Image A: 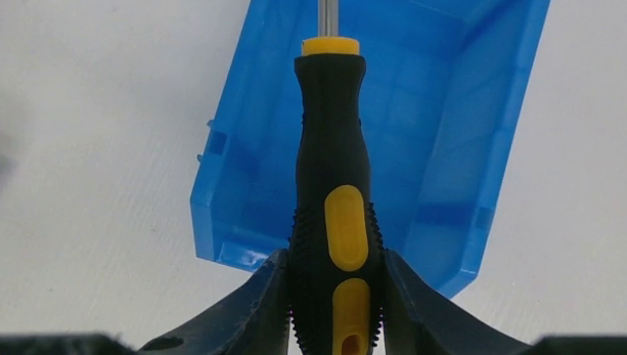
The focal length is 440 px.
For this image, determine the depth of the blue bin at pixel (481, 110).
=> 25.9 cm
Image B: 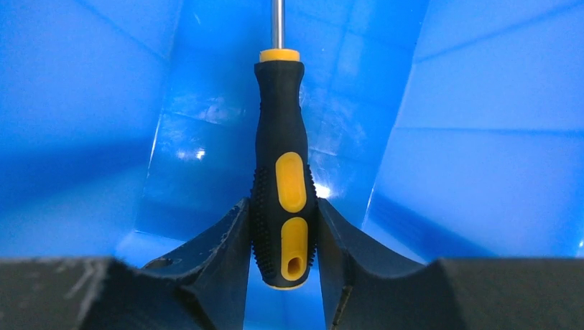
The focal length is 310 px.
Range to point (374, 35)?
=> 17.1 cm
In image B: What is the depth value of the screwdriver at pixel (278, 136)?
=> 13.0 cm
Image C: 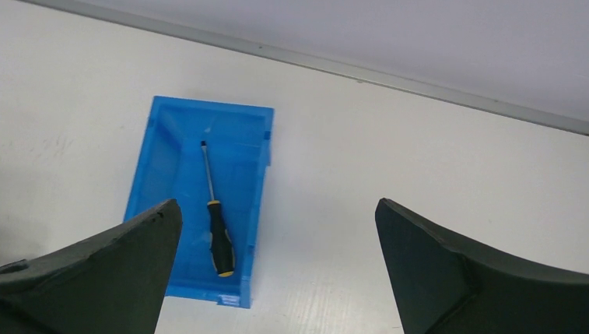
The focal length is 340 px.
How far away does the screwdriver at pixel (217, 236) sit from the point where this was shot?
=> 45.0 cm
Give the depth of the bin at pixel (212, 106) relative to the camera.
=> 41.1 cm
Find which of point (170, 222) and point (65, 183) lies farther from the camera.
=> point (65, 183)
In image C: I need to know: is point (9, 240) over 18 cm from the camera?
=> yes
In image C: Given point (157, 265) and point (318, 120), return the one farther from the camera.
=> point (318, 120)
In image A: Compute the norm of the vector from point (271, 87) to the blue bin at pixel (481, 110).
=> 13.8 cm
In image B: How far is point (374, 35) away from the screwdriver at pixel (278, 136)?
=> 8.9 cm
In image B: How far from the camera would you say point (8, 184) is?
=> 6.7 cm
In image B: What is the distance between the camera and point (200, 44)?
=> 15.8 cm
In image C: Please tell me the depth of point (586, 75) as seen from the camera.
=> 47.2 cm
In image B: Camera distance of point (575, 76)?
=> 8.6 cm
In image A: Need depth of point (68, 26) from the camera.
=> 33.6 cm
